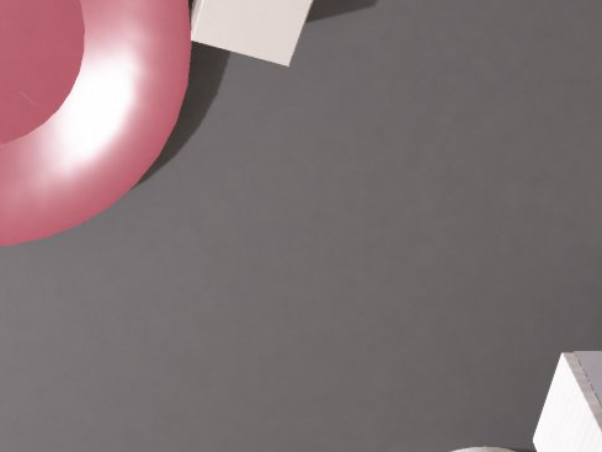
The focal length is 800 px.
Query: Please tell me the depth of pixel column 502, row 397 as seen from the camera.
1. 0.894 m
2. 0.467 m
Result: 2
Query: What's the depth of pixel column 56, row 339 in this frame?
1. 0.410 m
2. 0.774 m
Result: 1
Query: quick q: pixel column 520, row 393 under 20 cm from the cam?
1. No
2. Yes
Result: 1
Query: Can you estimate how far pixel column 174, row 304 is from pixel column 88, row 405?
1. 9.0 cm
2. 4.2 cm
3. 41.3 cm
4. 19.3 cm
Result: 1
